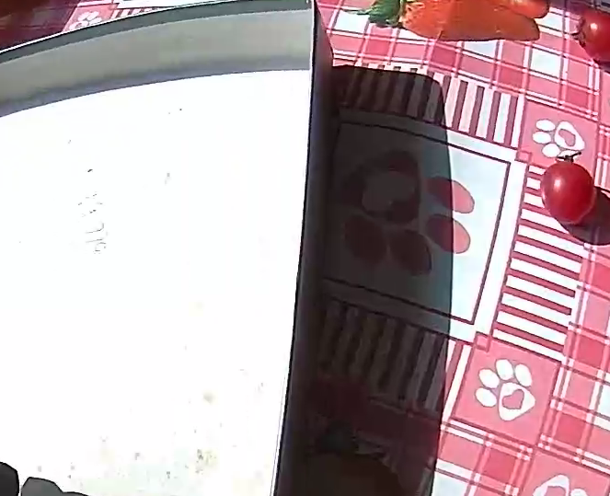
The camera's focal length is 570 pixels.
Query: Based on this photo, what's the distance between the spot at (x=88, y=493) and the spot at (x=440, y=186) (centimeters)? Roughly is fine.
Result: Around 16 cm.
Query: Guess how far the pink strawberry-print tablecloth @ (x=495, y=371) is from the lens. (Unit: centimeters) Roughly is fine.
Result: Around 17 cm.
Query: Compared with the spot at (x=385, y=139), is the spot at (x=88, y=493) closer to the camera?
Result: Yes.
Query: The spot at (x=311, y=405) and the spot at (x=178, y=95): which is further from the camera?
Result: The spot at (x=178, y=95).
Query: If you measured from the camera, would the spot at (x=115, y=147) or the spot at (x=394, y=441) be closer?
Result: The spot at (x=394, y=441).
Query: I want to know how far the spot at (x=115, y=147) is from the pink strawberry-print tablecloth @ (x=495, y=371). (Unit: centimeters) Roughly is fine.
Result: Around 17 cm.
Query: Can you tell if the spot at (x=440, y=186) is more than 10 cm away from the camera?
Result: Yes.
